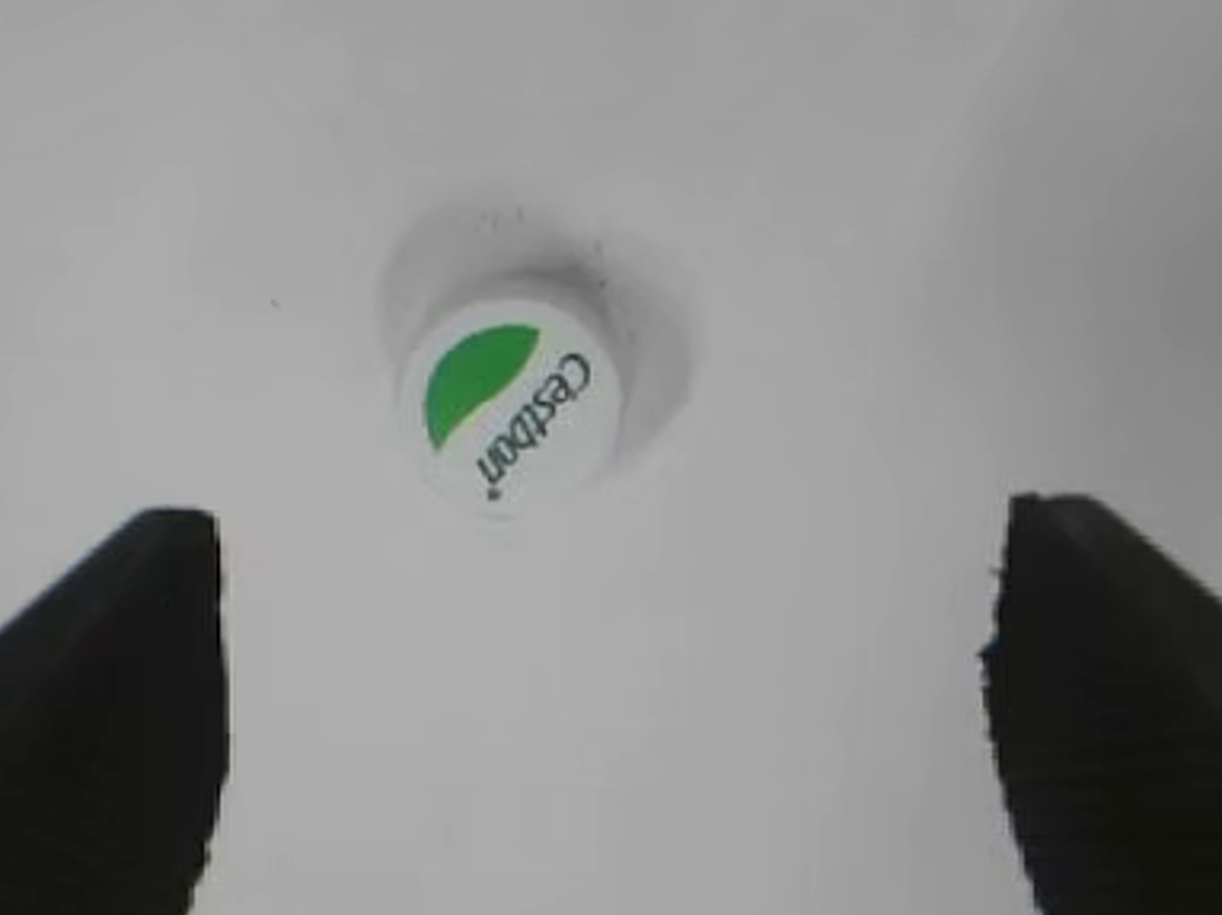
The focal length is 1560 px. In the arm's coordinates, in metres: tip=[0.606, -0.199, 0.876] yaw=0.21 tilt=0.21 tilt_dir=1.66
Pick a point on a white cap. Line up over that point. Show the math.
White cap: pixel (512, 380)
Spot straight below the gripper: (591, 345)
Error right in the image ~ -0.010 m
Error up in the image ~ -0.005 m
Image right, in the arm's axes = (cos(yaw), sin(yaw)) = (cos(0.21), sin(0.21)) = (0.978, 0.208)
Image up, in the arm's axes = (-sin(yaw), cos(yaw)) = (-0.208, 0.978)
Move = error right * image right + error up * image up = -0.010 * (0.978, 0.208) + (-0.005) * (-0.208, 0.978) = (-0.009, -0.007) m
Goal = tip + move = (0.606, -0.199) + (-0.009, -0.007) = (0.597, -0.206) m
Distance to move = sqrt((-0.009)**2 + (-0.007)**2) = 0.011 m
Lined up already (within 0.02 m)? 0.011 < 0.02, so yes
